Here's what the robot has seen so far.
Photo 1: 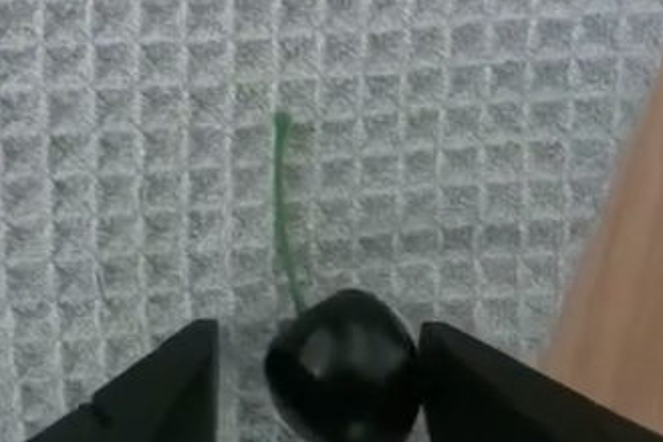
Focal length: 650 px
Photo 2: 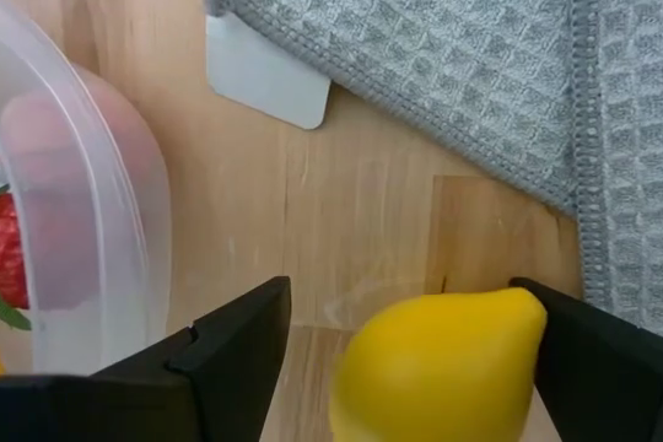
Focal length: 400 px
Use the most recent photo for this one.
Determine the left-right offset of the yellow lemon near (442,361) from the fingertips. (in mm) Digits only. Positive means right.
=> 6
